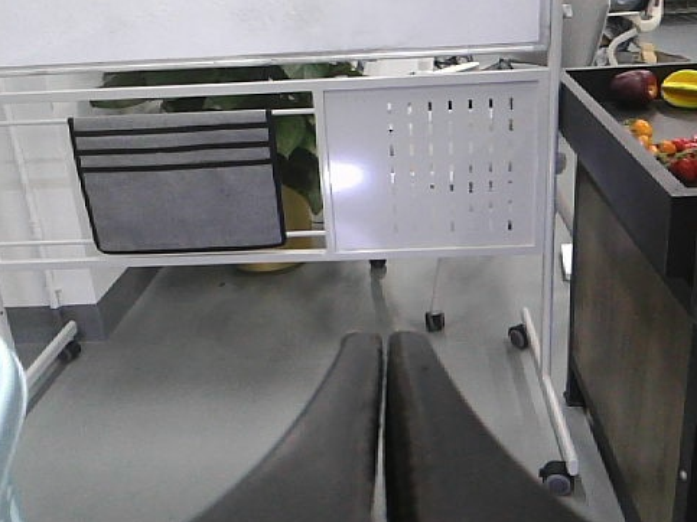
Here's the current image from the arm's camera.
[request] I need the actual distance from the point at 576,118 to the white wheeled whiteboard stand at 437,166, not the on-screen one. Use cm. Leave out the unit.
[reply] 30.3
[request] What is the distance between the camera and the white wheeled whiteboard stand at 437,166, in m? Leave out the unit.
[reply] 1.415
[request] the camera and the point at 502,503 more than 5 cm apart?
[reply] yes
